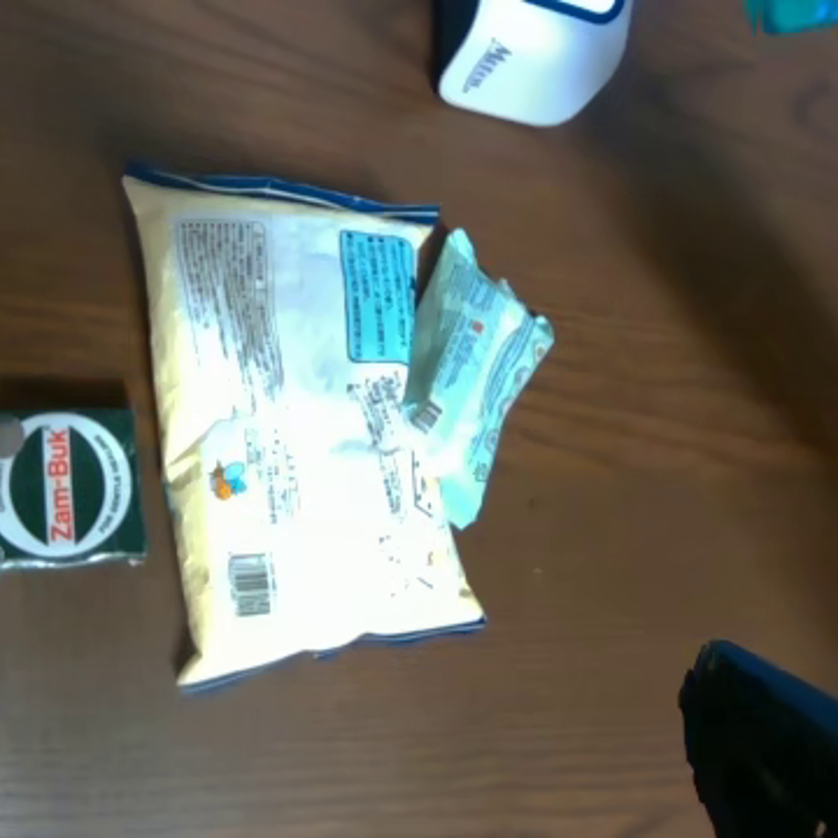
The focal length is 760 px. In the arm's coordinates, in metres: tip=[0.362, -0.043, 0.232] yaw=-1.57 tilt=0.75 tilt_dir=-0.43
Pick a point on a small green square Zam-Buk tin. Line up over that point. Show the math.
Small green square Zam-Buk tin: at (59, 455)
Going straight down, the gripper lands at: (104, 610)
Error right in the image: about -0.023 m
Error up in the image: about 0.060 m
Image right, in the arm's axes = (cos(yaw), sin(yaw)) = (cos(-1.57), sin(-1.57)) = (0.001, -1.000)
Image up, in the arm's axes = (-sin(yaw), cos(yaw)) = (1.000, 0.001)
Move = error right * image right + error up * image up = -0.023 * (0.001, -1.000) + 0.060 * (1.000, 0.001) = (0.060, 0.023) m
New position = tip + move = (0.362, -0.043) + (0.060, 0.023) = (0.422, -0.020) m
Distance to move = sqrt(0.060^2 + 0.023^2) = 0.064 m
Lined up already (within 0.02 m)? 0.064 >= 0.02, so no
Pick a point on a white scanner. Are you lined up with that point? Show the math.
White scanner: at (529, 50)
Going straight down, the gripper lands at: (104, 610)
Error right in the image: about 0.184 m
Error up in the image: about 0.277 m
Image right, in the arm's axes = (cos(yaw), sin(yaw)) = (cos(-1.57), sin(-1.57)) = (0.001, -1.000)
Image up, in the arm's axes = (-sin(yaw), cos(yaw)) = (1.000, 0.001)
Move = error right * image right + error up * image up = 0.184 * (0.001, -1.000) + 0.277 * (1.000, 0.001) = (0.277, -0.184) m
New position = tip + move = (0.362, -0.043) + (0.277, -0.184) = (0.639, -0.227) m
Distance to move = sqrt(0.277^2 + (-0.184)^2) = 0.333 m
Lined up (within 0.02 m)? 0.333 >= 0.02, so no
